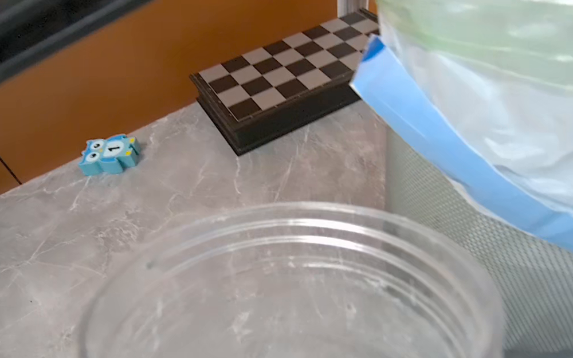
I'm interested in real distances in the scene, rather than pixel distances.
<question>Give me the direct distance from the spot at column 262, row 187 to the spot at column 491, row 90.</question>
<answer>About 330 millimeters</answer>
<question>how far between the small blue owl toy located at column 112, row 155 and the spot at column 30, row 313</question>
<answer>About 205 millimeters</answer>
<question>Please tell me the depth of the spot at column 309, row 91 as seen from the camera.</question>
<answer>About 531 millimeters</answer>
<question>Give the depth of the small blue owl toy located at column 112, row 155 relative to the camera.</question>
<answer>About 515 millimeters</answer>
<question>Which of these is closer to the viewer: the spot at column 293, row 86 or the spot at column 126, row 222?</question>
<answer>The spot at column 126, row 222</answer>
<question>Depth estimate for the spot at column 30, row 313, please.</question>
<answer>About 383 millimeters</answer>
